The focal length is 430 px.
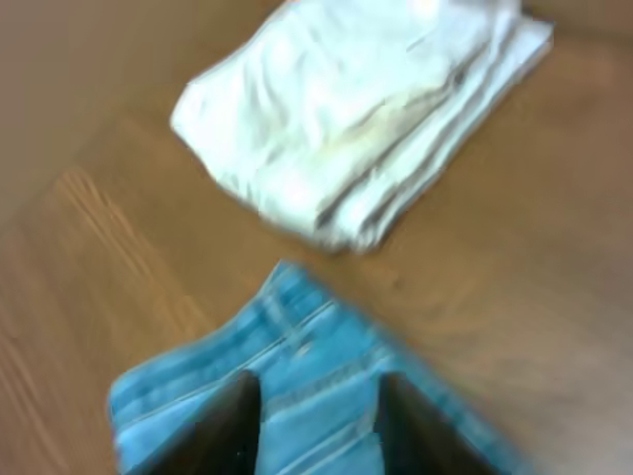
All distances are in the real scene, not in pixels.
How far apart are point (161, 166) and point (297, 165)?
0.25m

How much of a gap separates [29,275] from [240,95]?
1.086 feet

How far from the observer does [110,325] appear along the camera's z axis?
0.41m

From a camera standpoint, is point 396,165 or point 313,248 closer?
point 396,165

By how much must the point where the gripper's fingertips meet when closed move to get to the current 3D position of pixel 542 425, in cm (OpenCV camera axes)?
(12.7, 7.1, 14.4)

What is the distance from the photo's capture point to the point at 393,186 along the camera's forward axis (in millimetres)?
321

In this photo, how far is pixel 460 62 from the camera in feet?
1.13

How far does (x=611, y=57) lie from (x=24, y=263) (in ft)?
2.13

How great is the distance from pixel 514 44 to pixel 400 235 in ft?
0.66

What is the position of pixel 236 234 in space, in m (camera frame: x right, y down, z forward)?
(-0.075, -0.003, 0.405)

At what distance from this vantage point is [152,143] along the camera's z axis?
0.55m

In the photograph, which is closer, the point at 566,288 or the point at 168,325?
the point at 566,288

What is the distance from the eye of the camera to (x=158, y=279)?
16.40 inches

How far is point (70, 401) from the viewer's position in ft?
1.25

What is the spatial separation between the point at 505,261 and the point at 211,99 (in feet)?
1.11

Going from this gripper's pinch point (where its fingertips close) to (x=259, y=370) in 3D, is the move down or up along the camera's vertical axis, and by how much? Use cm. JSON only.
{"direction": "down", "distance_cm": 5.6}

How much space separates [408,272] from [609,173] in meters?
0.16

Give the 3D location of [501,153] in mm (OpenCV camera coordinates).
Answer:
(148, -67, 338)

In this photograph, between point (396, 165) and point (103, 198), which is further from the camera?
point (103, 198)

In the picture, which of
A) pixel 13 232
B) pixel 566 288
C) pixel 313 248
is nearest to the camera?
pixel 566 288

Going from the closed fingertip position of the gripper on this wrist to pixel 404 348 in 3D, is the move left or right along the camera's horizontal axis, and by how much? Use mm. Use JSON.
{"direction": "right", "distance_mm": 60}

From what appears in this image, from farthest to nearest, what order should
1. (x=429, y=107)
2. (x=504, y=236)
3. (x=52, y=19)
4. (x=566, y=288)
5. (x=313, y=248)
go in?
(x=52, y=19), (x=313, y=248), (x=429, y=107), (x=504, y=236), (x=566, y=288)

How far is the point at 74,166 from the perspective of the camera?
0.59 m

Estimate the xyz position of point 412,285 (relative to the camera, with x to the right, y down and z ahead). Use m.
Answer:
(0.070, 0.035, 0.312)

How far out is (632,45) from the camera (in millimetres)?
337

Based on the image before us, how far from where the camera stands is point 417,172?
340 millimetres

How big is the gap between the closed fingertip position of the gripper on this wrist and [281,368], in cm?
20.3
